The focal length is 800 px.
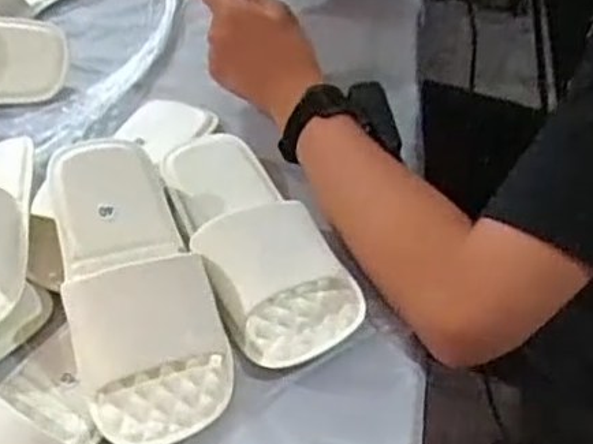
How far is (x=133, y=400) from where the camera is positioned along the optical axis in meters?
0.50

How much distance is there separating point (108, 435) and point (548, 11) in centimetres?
135.5

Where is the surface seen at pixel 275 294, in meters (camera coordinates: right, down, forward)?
(-0.015, 0.050, 0.550)

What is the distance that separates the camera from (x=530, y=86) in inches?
69.60

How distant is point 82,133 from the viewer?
2.228ft

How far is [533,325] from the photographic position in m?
0.54

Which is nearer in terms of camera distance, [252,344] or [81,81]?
[252,344]

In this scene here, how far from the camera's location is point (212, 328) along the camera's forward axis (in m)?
0.53

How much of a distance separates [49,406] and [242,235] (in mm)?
171

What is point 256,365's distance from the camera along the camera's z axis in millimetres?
524

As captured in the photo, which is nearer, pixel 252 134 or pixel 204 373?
pixel 204 373

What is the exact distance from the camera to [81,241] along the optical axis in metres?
0.55

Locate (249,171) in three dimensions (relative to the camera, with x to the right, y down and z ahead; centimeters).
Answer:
(-3.7, -4.0, 63.0)

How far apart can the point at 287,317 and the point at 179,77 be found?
31.5cm

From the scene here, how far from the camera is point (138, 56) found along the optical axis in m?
0.77

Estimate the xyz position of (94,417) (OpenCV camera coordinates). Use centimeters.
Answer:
(-12.6, 12.2, 49.0)

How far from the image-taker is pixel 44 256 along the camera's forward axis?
1.892 feet

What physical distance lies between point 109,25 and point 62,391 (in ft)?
1.42

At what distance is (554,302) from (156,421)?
0.27 metres

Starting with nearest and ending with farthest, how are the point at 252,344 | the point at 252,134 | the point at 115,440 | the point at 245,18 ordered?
the point at 115,440 < the point at 252,344 < the point at 245,18 < the point at 252,134

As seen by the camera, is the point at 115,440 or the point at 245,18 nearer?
the point at 115,440

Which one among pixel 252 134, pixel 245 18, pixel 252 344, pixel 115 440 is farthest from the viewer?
pixel 252 134

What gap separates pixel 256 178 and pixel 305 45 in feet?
0.42
